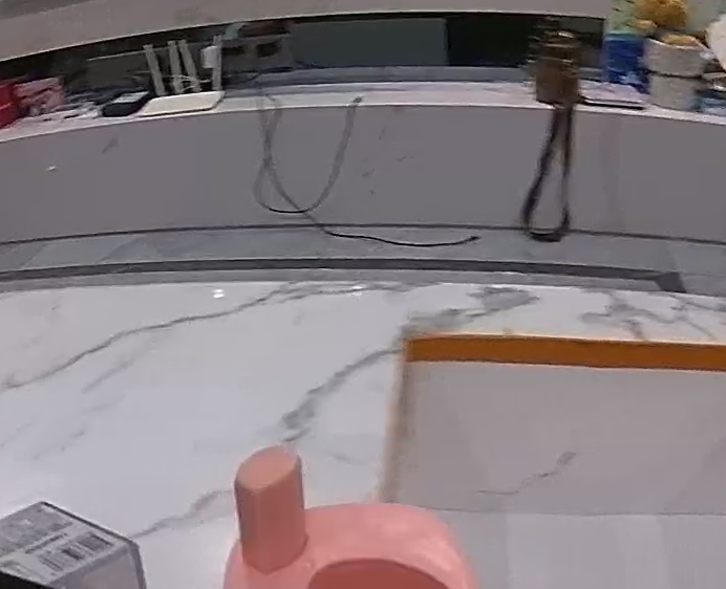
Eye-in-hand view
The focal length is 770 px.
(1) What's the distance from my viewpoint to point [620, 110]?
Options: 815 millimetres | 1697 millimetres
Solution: 1697 millimetres
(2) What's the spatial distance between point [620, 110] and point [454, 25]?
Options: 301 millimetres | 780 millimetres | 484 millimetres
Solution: 484 millimetres
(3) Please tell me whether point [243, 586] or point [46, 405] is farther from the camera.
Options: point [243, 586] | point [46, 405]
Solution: point [46, 405]
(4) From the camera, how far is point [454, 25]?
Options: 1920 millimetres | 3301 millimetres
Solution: 1920 millimetres
